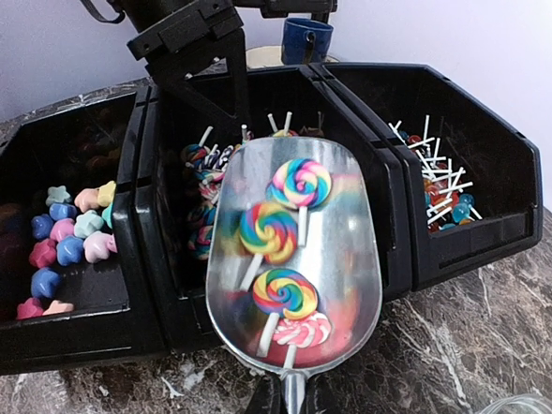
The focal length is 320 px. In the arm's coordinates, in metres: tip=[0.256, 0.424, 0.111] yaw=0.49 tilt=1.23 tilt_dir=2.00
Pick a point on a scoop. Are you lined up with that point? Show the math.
Scoop: at (338, 261)
Going straight down, the gripper lands at: (292, 388)
Gap right in the picture ≈ 0.015 m
Gap up in the picture ≈ 0.042 m
Picture right, in the arm's axes = (cos(yaw), sin(yaw)) = (cos(0.49), sin(0.49)) = (0.882, 0.471)
Picture up, in the arm's axes = (-sin(yaw), cos(yaw)) = (-0.471, 0.882)
Move = gap right × picture right + gap up × picture up = 0.015 × (0.882, 0.471) + 0.042 × (-0.471, 0.882) = (-0.007, 0.044) m
New position = tip + move = (0.256, 0.424) + (-0.007, 0.044) = (0.249, 0.468) m
Distance to move = √((-0.007)² + 0.044²) = 0.045 m
Lined up (within 0.02 m)? 0.045 ≥ 0.02, so no
